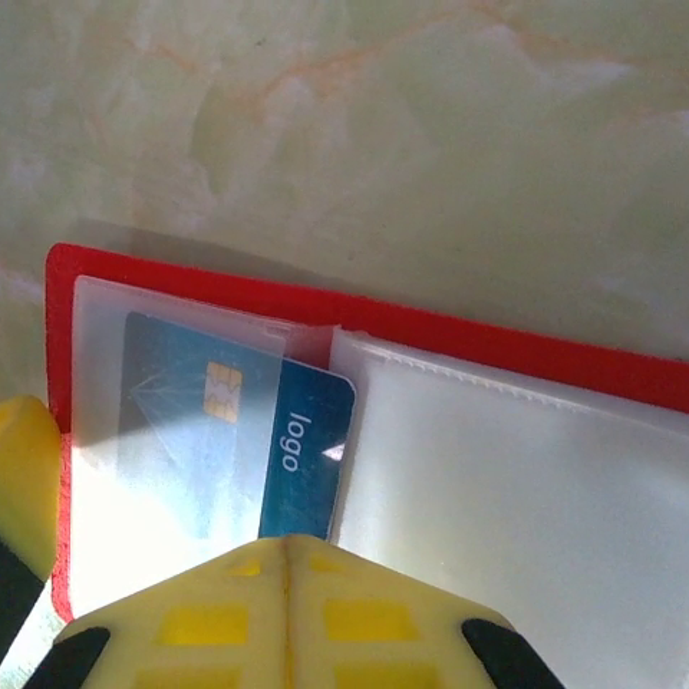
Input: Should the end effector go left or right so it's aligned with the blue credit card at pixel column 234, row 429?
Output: left
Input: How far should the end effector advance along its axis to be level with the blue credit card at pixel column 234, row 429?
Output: 2.8 cm
